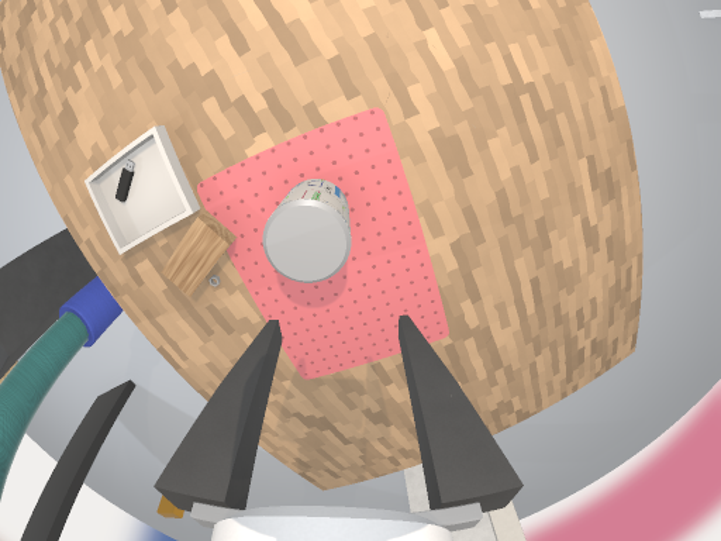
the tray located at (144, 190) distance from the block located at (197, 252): 113 millimeters
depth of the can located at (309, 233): 249 millimeters
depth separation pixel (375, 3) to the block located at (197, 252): 83 millimeters
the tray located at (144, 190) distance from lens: 321 millimeters
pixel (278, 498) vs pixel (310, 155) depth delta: 1597 millimeters
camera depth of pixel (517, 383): 505 millimeters
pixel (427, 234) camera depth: 373 millimeters
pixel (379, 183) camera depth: 343 millimeters
